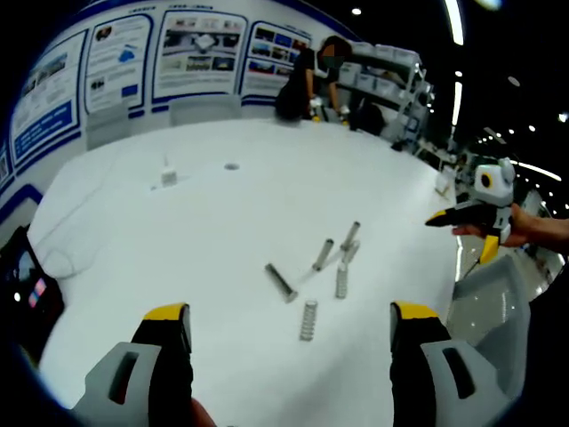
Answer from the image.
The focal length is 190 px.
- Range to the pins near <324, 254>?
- 24.8 cm.
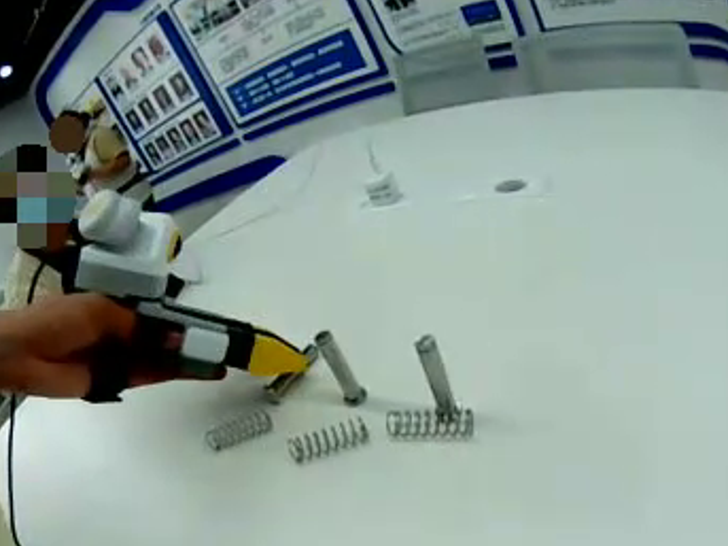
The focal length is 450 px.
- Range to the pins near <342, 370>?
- 28.2 cm.
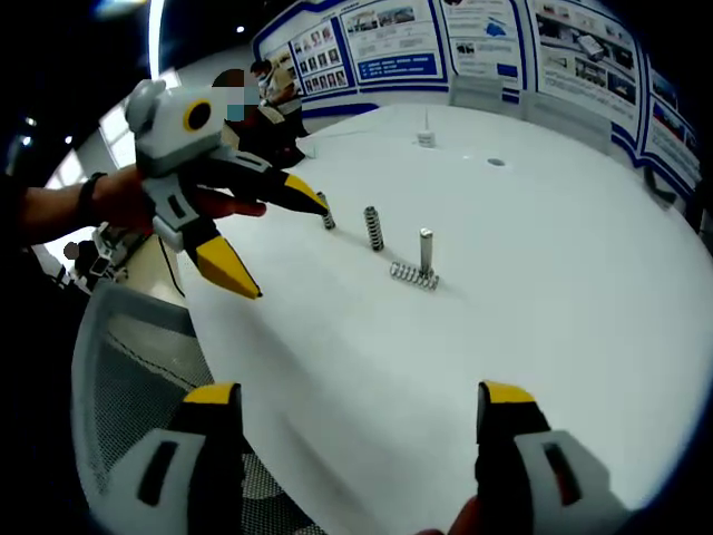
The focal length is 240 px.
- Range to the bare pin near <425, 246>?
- 21.0 cm.
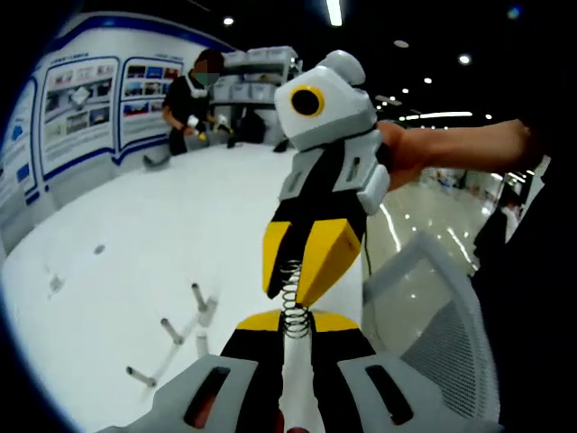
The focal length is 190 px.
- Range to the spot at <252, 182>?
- 76.6 cm.
